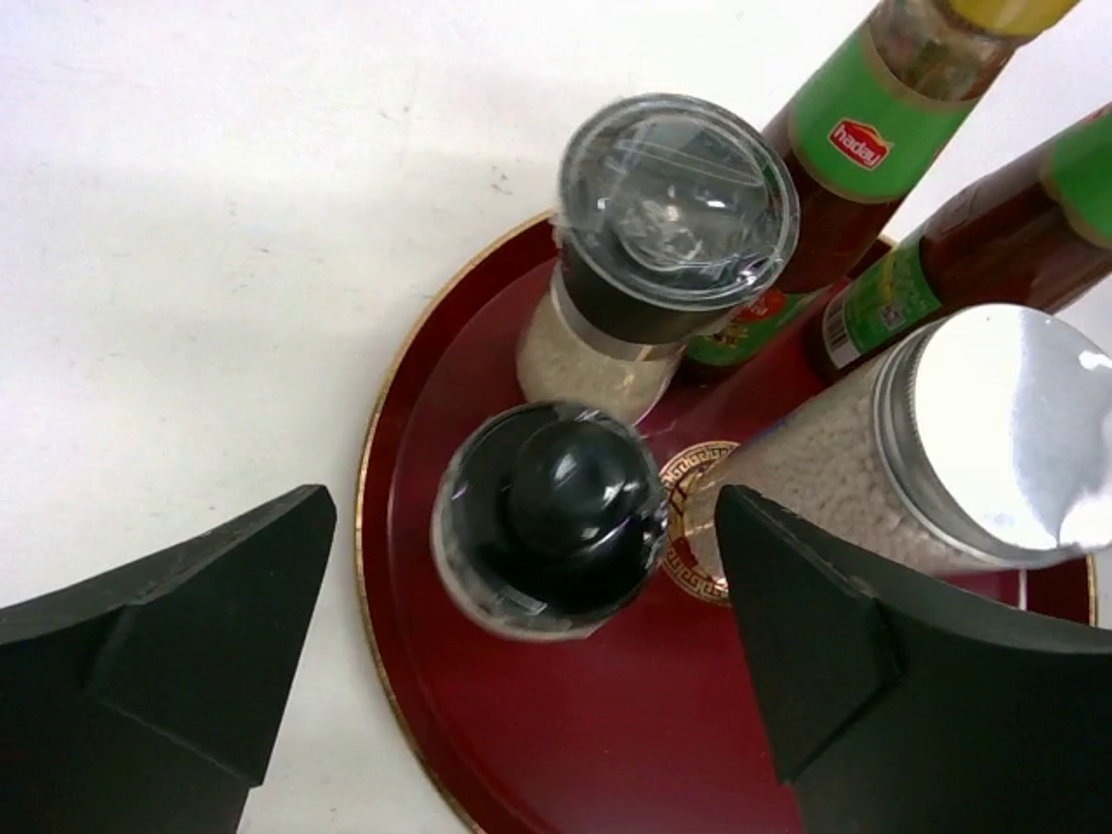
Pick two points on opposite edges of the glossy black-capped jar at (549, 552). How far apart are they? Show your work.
Real size ≈ 5.8 cm
Edges: (549, 403), (549, 640)
Apparent size = 640 - 403 = 237 px
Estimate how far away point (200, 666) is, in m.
0.096
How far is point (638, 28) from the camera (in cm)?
36.0
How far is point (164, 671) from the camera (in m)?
0.087
